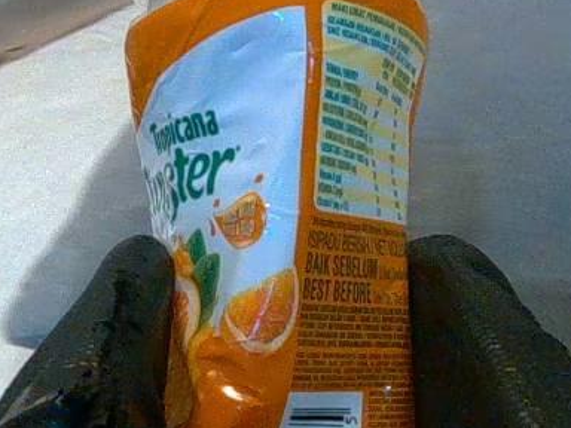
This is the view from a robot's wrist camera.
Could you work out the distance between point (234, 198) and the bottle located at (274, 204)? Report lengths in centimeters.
0.6 cm

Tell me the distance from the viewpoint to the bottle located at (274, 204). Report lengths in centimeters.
8.3 cm

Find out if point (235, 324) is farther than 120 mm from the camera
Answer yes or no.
no

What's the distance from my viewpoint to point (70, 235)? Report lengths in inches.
9.8 in

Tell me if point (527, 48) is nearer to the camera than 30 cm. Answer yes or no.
yes

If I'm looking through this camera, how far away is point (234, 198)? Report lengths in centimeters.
8.5 cm

